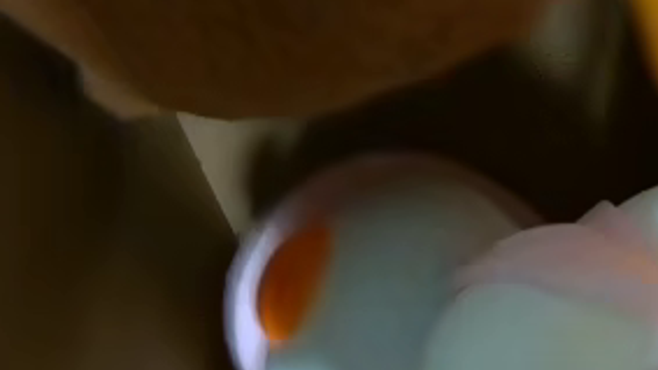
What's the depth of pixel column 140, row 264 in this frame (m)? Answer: 0.145 m
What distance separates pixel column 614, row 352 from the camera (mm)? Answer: 84 mm
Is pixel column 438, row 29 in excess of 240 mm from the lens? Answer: no
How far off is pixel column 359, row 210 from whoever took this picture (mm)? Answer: 123 mm
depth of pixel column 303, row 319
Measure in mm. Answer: 120 mm
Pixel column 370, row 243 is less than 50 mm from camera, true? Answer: no
